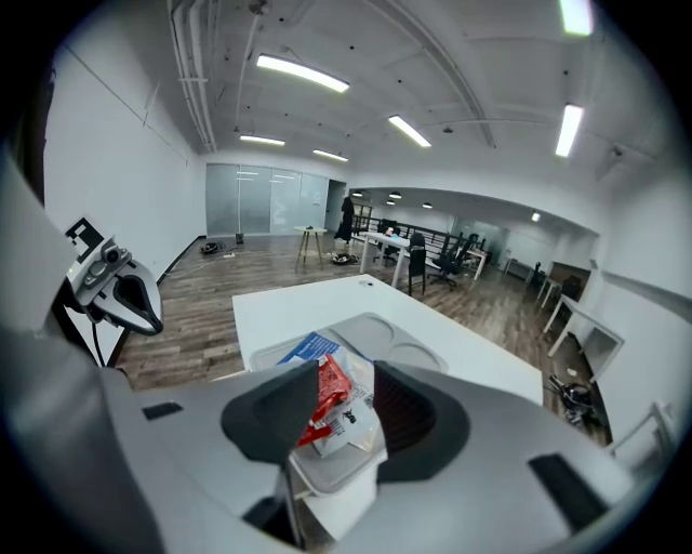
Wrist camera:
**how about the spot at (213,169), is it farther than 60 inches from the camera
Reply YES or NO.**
YES

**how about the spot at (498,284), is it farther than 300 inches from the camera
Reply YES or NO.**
NO

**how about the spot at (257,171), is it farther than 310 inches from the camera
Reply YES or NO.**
NO

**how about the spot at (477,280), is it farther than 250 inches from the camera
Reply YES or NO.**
NO

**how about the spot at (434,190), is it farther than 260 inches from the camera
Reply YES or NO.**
NO

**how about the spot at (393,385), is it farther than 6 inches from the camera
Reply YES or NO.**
NO

